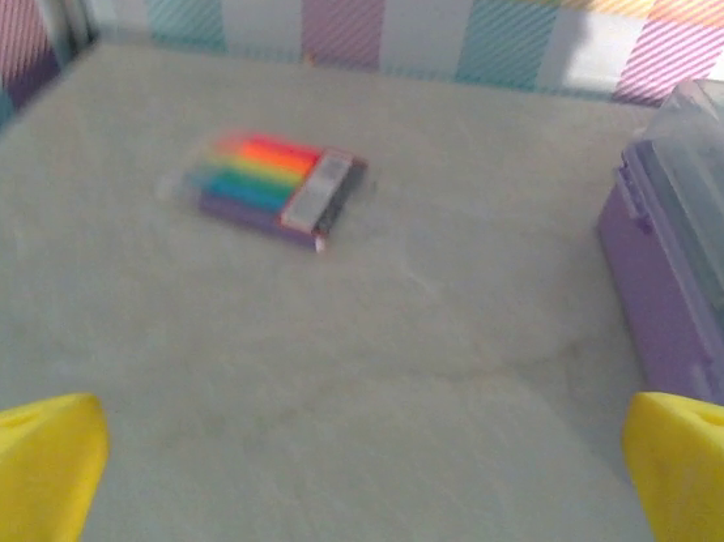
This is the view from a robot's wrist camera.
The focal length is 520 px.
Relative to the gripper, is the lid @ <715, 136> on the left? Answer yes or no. no
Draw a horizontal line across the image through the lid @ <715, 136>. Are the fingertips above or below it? below
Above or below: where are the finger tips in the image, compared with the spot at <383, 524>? above
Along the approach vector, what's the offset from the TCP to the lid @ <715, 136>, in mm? approx. 213 mm
